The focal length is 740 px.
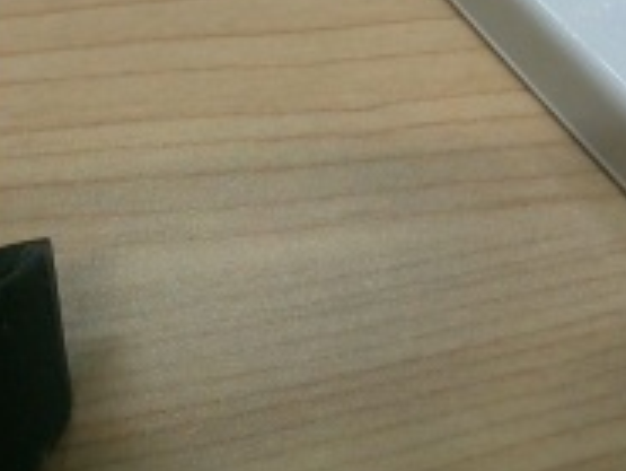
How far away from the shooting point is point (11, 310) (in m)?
0.077

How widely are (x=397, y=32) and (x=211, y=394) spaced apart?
6.8cm

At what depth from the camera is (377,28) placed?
126 millimetres

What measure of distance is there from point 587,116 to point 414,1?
0.122ft

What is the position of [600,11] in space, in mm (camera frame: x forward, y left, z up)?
(109, -44, 34)

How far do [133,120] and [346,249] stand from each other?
0.041m

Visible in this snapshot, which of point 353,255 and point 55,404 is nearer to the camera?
point 55,404

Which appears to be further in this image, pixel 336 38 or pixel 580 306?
pixel 336 38

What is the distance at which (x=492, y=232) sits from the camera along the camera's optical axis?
0.356ft

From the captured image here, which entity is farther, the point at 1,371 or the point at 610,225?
the point at 610,225

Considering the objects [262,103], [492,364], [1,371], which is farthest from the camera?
[262,103]

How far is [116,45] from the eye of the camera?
126mm

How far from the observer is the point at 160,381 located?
0.333 ft

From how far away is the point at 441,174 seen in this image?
0.113 m

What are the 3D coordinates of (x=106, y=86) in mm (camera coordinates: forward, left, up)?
(123, 34, 24)

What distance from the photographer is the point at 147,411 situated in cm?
10.0

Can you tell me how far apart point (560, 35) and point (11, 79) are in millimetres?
88

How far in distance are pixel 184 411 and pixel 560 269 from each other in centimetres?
5.7

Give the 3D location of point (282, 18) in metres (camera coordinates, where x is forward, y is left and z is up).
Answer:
(0.128, 0.005, 0.037)

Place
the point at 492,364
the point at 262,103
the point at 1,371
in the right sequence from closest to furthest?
the point at 1,371 < the point at 492,364 < the point at 262,103

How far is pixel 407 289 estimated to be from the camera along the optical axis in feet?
0.345

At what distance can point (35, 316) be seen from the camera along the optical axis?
80 millimetres

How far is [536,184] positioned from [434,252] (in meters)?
0.020
